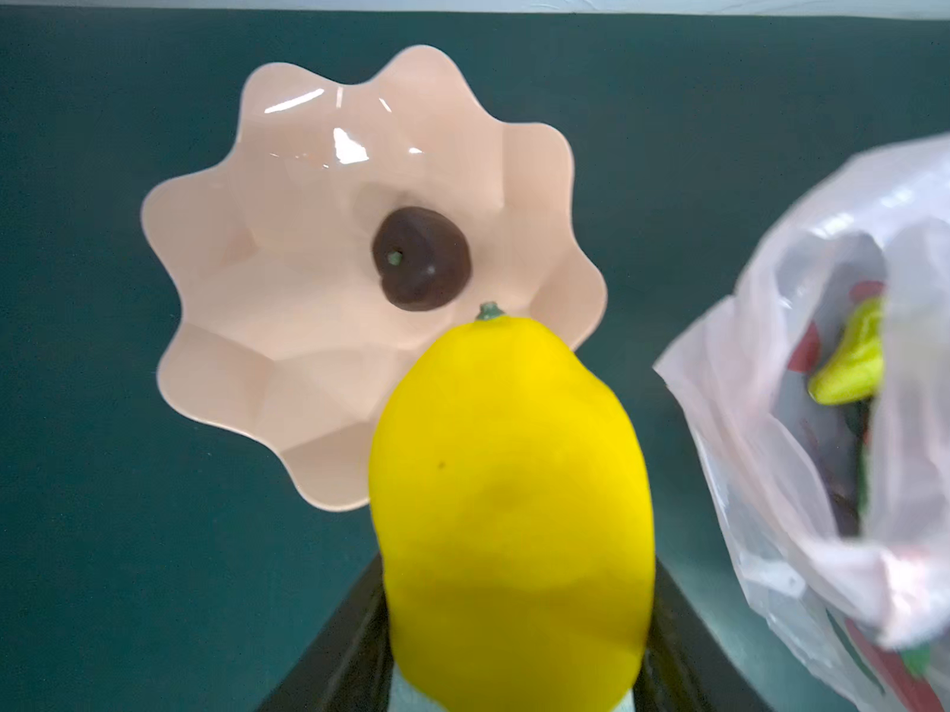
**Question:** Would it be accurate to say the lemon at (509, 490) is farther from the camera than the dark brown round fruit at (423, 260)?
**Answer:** no

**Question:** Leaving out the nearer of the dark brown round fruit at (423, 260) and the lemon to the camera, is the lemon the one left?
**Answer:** no

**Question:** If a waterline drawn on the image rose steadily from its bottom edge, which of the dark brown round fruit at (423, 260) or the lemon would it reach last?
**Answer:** the dark brown round fruit

